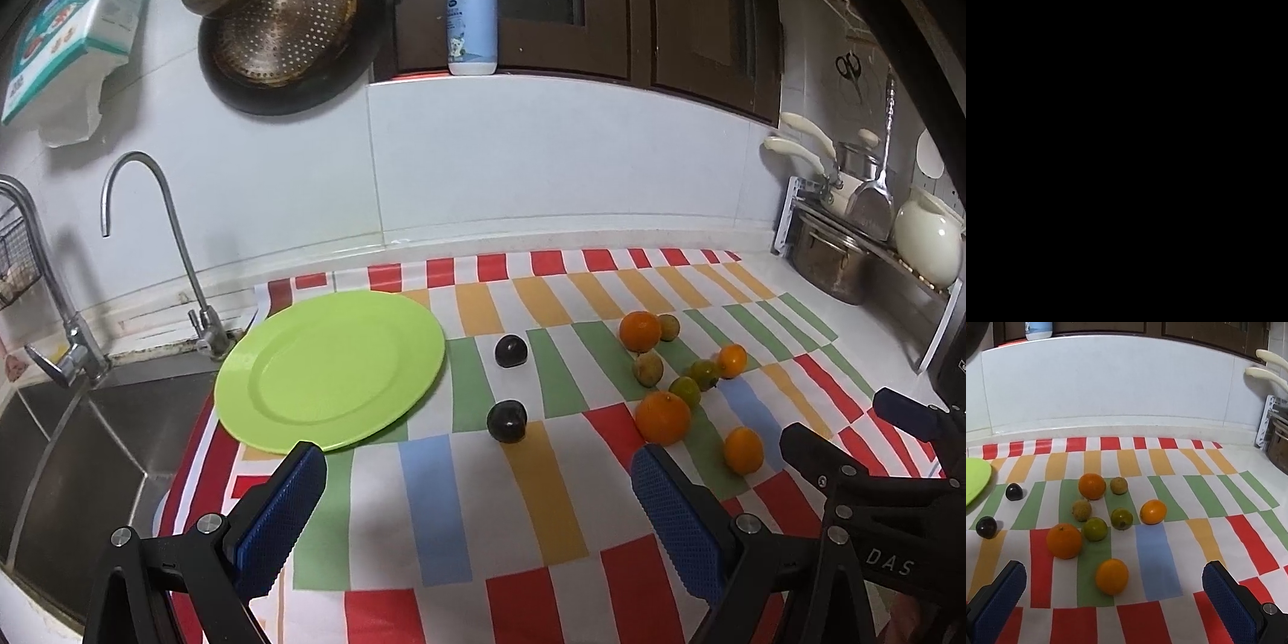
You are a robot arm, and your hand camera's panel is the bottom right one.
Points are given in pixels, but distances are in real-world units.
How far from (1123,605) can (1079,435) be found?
0.378 metres

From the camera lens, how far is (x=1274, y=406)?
475 millimetres

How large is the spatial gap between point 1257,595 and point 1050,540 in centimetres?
24.5

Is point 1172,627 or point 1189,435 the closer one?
point 1172,627

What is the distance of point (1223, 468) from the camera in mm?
429

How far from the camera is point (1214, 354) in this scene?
1.386ft

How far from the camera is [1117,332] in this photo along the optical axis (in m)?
0.423

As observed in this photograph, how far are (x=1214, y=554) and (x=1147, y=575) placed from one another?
90 mm

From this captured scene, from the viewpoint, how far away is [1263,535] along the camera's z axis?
0.887 feet

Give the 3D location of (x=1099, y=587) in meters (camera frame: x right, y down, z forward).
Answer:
(-0.026, 0.100, 0.189)

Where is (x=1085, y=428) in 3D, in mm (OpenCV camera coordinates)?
(-90, -123, 466)

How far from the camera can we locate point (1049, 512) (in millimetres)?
289

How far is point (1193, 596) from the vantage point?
0.633ft

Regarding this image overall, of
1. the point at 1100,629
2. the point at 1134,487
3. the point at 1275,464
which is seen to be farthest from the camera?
the point at 1275,464

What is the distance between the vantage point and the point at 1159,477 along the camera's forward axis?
1.245ft

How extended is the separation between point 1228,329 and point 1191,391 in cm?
24.9

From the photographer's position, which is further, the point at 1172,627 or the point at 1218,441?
the point at 1218,441

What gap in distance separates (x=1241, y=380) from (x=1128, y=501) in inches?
17.83

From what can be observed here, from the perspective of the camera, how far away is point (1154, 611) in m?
0.180

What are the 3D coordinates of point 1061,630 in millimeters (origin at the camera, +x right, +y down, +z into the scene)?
(-58, 133, 155)

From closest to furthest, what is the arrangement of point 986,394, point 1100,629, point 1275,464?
point 1100,629 → point 986,394 → point 1275,464

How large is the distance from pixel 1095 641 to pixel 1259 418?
2.204ft

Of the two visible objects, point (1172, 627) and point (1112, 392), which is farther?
point (1112, 392)
